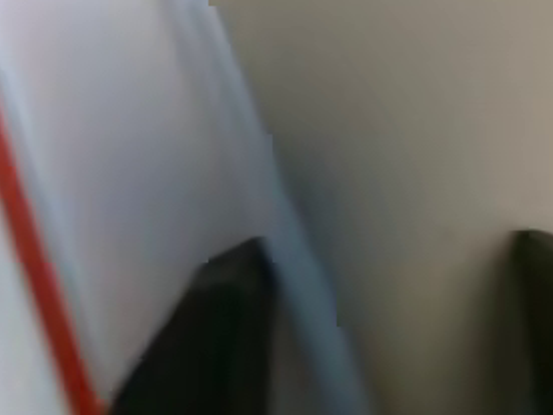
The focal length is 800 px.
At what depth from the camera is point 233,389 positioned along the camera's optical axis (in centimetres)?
8.4

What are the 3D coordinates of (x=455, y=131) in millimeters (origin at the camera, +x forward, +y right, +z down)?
(118, 27, -11)

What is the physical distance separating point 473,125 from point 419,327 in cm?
3.1

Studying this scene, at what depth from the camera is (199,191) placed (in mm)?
123

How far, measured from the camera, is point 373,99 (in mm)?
122

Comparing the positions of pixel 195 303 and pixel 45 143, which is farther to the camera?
pixel 45 143

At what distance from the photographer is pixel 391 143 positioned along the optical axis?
12.0 cm

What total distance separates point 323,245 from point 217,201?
0.058ft

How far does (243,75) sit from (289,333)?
0.135 feet

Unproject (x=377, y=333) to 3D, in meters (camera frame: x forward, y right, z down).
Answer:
(0.118, 0.015, 0.019)

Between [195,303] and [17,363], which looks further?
[17,363]

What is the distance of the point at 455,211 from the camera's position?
4.62 inches

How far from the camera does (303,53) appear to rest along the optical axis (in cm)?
12.5

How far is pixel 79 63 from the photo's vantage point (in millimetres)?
129

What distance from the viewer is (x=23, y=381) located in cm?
11.7

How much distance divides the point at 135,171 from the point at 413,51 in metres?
0.046

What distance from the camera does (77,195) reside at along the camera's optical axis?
4.83 inches

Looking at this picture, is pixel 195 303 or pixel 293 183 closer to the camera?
pixel 195 303

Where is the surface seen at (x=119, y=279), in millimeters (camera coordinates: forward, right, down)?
(119, -23, 11)

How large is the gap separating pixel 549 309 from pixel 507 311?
2.2cm

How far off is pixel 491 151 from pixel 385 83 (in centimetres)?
1.9
